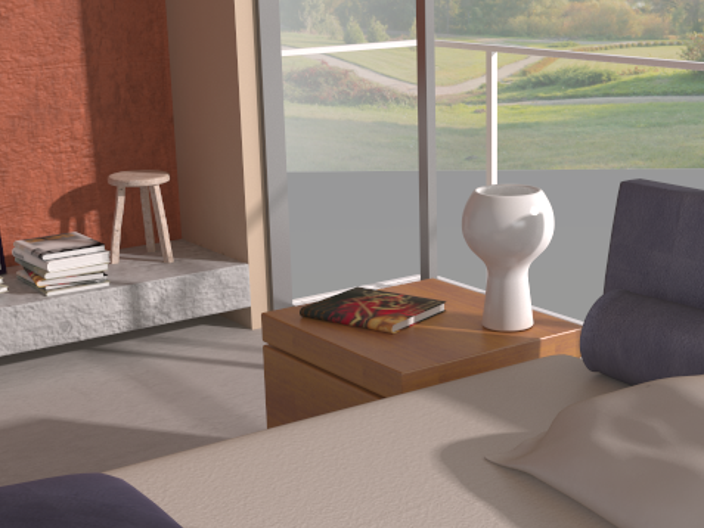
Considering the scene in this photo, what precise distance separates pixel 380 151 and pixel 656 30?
4932 mm

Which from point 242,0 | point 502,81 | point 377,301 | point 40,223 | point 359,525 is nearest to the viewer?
point 359,525

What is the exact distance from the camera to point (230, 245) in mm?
5266

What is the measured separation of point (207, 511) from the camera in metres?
2.22

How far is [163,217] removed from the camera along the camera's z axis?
205 inches

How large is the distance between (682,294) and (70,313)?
265 centimetres

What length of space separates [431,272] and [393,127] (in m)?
17.8

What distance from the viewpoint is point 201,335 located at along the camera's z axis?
17.0 ft

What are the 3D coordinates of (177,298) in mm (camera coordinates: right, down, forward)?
(-662, 134, 5021)

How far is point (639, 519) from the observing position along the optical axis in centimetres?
200

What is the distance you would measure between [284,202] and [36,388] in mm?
1214

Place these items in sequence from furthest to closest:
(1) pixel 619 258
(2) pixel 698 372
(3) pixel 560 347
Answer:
(3) pixel 560 347, (1) pixel 619 258, (2) pixel 698 372

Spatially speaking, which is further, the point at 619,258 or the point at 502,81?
the point at 502,81

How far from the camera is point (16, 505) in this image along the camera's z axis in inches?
86.6

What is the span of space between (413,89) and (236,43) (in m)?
17.1

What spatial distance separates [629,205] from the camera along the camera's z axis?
115 inches

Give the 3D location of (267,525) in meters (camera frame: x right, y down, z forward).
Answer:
(-0.14, 0.43, 2.15)

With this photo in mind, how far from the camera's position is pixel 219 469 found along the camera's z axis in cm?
239

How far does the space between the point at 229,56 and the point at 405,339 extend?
2.20 meters

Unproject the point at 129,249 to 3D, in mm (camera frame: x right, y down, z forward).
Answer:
(-920, -56, 5462)

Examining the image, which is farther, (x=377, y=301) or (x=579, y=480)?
(x=377, y=301)

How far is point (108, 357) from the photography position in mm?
4935

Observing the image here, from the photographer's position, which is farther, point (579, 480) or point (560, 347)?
point (560, 347)
